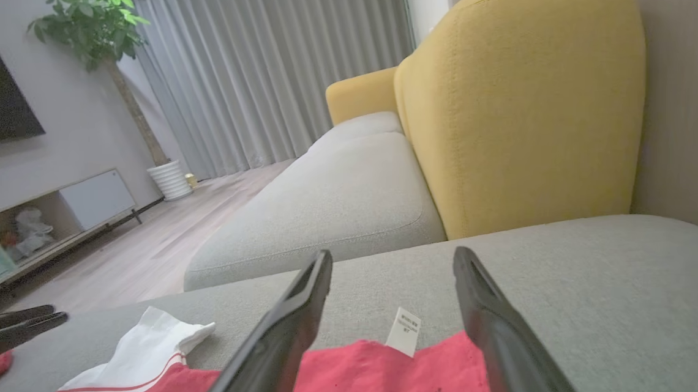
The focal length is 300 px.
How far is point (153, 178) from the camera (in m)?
3.036
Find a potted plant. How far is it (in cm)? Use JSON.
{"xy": [88, 26], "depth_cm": 231.3}
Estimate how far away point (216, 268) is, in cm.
60.1
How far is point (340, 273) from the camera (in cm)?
38.8
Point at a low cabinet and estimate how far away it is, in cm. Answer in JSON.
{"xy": [76, 204], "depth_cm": 199.6}
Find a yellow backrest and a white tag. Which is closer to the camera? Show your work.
Yellow backrest: pixel (523, 111), depth: about 41.8 cm
White tag: pixel (406, 330), depth: about 23.7 cm
Comparison: 23.7 < 41.8
Answer: white tag
